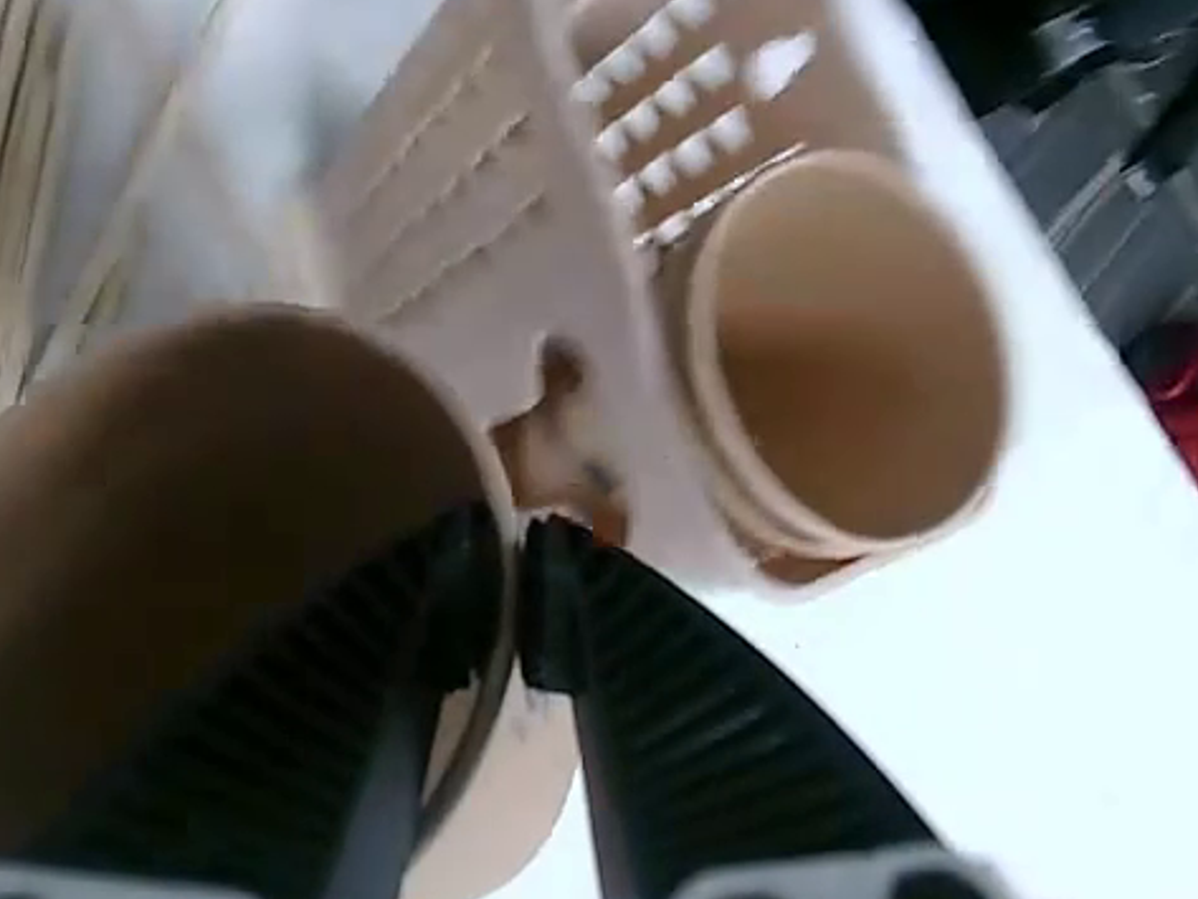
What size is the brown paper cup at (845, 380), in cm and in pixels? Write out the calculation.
True span ≈ 7.4 cm
Endpoints: (778, 168), (898, 544)
Span in pixels = √((898 - 778)² + (544 - 168)²) = 395 px
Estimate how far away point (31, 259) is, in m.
0.295
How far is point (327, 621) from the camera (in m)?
0.119
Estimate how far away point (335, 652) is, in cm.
11.3
